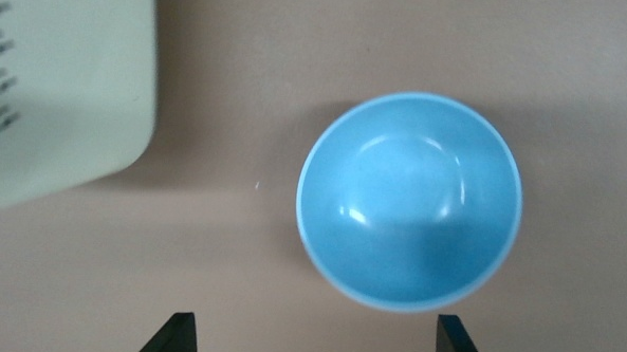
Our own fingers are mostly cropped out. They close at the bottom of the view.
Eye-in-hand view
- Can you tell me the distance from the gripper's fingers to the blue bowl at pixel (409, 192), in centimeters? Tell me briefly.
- About 13.1 cm straight-line.
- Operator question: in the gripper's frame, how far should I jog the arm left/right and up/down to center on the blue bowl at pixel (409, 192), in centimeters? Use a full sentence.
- It's 5.5 cm to the right and 4.7 cm up in the gripper's frame.
